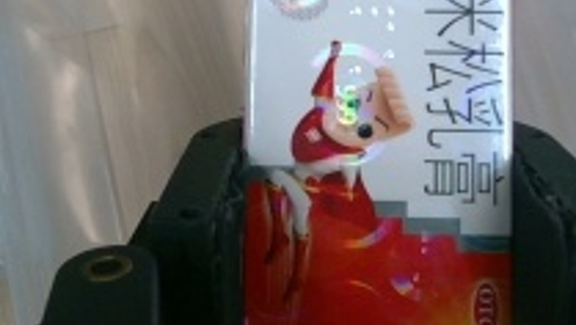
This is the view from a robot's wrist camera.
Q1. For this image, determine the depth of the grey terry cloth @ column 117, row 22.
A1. This photo doesn't show any grey terry cloth.

Q2. In this image, which is closer: the spot at pixel column 42, row 207 or the carton @ column 376, row 72?
A2. The nearer one is the carton @ column 376, row 72.

